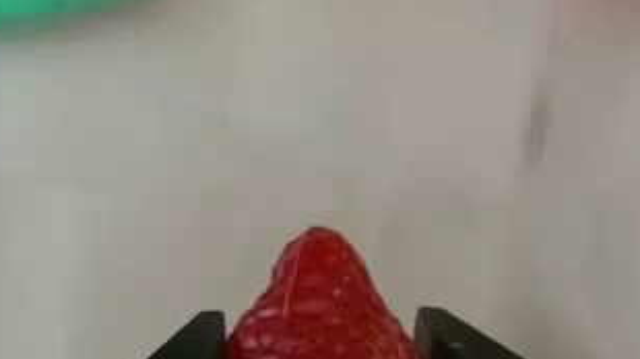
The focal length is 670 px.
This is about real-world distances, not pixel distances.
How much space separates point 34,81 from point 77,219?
0.051 metres

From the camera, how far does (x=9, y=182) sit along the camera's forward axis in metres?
0.223

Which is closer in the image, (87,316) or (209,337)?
(209,337)

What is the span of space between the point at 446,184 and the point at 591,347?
0.215 ft

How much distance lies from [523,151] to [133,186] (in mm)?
126

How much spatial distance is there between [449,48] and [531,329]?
0.298 ft

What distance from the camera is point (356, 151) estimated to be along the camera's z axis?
0.715 ft

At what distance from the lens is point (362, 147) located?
0.218 metres

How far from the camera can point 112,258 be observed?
220 mm

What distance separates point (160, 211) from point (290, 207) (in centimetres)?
4.4

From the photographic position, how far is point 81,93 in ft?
0.735

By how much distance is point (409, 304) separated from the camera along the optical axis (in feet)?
0.702

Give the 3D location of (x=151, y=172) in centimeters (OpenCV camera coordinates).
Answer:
(-5.7, -0.2, 22.1)

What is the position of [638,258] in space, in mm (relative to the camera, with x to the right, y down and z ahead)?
(95, 24, 211)

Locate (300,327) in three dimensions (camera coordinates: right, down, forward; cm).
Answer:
(-0.3, 2.0, 8.8)

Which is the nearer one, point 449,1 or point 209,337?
point 209,337

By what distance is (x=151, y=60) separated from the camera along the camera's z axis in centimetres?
22.4

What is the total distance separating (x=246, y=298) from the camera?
0.711ft

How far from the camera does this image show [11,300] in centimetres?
22.1

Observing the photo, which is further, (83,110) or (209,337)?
(83,110)

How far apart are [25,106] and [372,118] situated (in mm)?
119
